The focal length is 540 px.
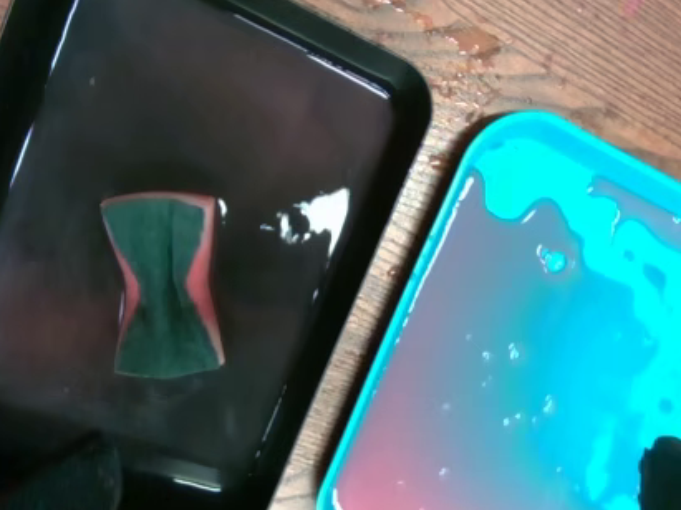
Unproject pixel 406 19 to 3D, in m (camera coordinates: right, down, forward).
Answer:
(0.038, -0.133, 0.304)

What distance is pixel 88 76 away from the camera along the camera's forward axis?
0.277 meters

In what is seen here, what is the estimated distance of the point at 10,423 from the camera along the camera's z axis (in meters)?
0.292

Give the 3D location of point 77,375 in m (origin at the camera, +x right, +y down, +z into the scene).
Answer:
(-0.140, 0.064, 0.295)

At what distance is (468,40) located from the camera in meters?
0.312

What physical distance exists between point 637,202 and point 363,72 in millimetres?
200

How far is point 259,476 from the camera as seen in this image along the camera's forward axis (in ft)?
1.034

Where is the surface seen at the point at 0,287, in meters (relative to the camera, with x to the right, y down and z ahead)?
(-0.170, 0.016, 0.283)

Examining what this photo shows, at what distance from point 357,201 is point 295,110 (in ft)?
0.197

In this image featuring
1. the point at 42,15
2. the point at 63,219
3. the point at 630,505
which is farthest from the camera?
the point at 630,505

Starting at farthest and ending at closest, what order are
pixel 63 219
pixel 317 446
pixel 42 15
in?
pixel 317 446 → pixel 63 219 → pixel 42 15

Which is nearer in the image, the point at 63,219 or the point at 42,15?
the point at 42,15

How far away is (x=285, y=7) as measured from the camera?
10.66 inches

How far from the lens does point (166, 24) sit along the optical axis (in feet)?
0.921

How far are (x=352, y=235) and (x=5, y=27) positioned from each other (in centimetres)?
18.5

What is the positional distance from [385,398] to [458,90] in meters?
0.191

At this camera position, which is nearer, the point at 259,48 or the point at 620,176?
the point at 259,48

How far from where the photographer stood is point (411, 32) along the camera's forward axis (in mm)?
306

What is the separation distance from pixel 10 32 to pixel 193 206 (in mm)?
103

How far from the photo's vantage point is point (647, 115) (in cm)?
33.8

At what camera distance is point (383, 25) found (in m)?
0.303

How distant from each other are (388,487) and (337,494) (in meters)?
0.033
